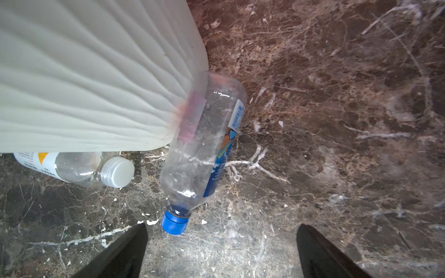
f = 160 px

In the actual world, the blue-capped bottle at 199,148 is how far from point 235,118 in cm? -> 5.0 centimetres
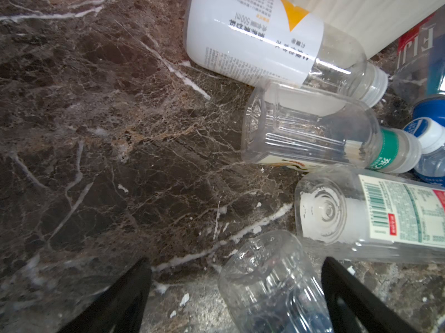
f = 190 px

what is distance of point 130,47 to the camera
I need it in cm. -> 18.4 centimetres
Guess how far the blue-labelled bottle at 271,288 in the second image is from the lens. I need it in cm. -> 16.3 centimetres
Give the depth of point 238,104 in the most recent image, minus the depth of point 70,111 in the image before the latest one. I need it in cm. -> 9.4 centimetres
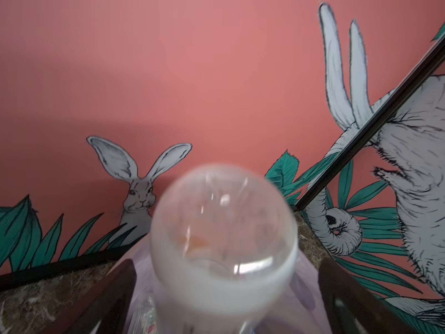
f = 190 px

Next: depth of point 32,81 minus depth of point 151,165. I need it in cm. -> -15.1 centimetres
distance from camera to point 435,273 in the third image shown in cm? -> 50.5 centimetres
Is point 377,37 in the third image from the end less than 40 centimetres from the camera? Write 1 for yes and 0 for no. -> 1
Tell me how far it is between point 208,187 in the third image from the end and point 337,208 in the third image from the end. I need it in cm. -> 15.0 centimetres
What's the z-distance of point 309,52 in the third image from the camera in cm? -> 34.2 centimetres
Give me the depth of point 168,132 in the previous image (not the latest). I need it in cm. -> 17.4 centimetres
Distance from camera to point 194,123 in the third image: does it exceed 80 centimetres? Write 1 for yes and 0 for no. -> 0
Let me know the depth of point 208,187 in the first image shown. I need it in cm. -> 16.9 centimetres
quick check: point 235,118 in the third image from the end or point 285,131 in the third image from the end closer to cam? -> point 235,118 in the third image from the end
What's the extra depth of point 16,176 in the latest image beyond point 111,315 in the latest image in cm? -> 18.4 centimetres
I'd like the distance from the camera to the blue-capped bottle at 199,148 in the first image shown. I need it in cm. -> 16.5 centimetres
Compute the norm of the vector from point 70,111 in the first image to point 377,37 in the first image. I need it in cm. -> 30.7 centimetres
